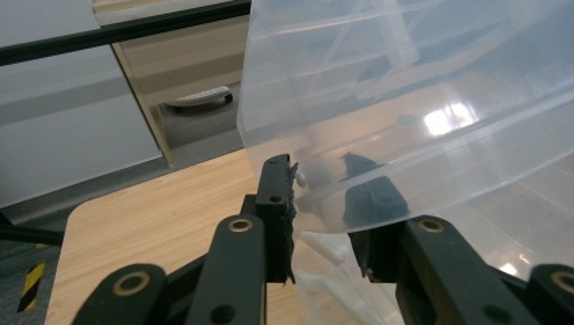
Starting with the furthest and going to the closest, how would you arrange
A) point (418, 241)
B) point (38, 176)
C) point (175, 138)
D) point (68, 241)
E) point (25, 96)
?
1. point (175, 138)
2. point (38, 176)
3. point (25, 96)
4. point (68, 241)
5. point (418, 241)

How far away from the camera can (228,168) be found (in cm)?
46.1

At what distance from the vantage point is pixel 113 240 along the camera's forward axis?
0.371 m

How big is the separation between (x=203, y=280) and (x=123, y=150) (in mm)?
1496

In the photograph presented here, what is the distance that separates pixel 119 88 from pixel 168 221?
105.3 centimetres

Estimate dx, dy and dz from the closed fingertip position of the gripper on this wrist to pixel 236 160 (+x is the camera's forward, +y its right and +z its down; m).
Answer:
(0.361, -0.092, -0.010)

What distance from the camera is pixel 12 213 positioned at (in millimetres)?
1273

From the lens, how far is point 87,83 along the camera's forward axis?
1150 mm

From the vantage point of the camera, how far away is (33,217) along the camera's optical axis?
1.296 metres

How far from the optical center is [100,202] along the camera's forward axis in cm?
42.7

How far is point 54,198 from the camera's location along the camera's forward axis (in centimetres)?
131.7

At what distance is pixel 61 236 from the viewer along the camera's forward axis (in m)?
1.118

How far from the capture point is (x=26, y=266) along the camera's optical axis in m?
1.089

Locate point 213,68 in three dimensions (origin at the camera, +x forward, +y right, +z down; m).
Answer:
(1.353, -0.343, -0.431)

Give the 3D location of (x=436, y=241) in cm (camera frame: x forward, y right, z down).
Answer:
(6.7, 3.4, 1.8)

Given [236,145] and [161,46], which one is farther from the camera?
[236,145]

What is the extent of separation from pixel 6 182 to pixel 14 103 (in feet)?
1.181

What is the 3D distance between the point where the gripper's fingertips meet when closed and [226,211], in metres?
0.296

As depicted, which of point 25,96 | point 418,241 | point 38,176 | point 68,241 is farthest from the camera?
point 38,176

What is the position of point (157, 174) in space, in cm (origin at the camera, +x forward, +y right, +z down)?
(142.2, -63.0, 5.9)

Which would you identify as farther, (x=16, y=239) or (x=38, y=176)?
(x=38, y=176)

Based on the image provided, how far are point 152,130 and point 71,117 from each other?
0.311 m

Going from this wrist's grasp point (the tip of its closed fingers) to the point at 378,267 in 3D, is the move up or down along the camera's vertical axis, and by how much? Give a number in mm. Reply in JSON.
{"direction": "down", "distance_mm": 22}

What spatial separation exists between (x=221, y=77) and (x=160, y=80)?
269 mm

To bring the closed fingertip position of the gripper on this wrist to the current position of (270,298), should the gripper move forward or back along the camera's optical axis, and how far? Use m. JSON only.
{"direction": "forward", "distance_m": 0.178}

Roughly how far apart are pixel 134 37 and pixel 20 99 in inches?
23.54

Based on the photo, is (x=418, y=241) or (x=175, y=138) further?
(x=175, y=138)
